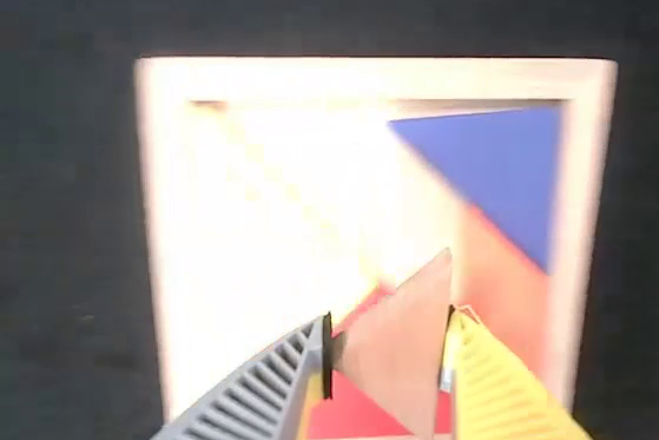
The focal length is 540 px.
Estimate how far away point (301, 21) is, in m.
0.138
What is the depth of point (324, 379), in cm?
12.0
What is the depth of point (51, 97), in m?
0.139
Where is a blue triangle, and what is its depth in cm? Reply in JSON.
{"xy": [496, 156], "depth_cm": 14.8}
